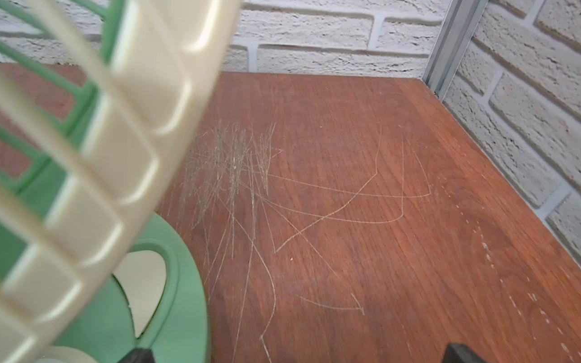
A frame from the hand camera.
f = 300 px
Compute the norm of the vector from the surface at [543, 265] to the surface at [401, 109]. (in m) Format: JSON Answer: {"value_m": 0.218}
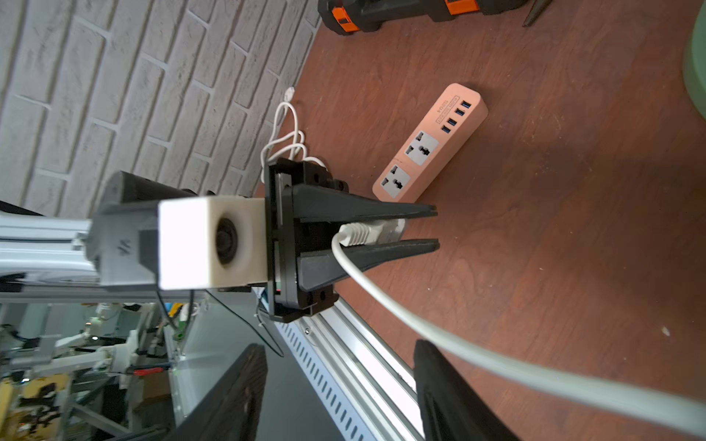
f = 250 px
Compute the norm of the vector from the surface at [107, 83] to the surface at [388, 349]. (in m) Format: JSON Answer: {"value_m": 0.651}
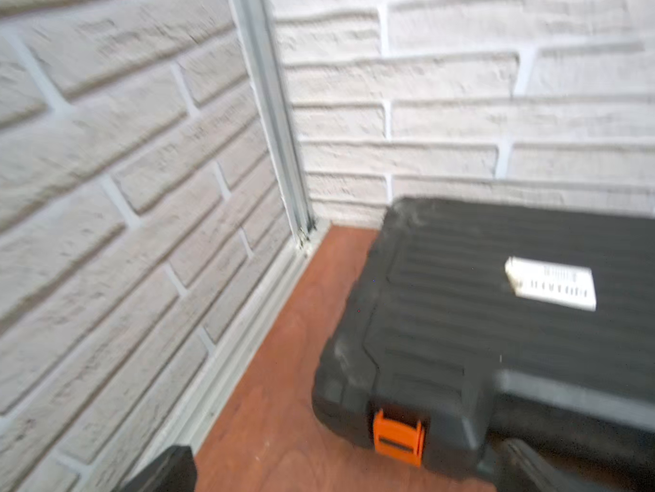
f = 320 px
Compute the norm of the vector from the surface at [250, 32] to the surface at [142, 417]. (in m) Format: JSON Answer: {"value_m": 0.411}
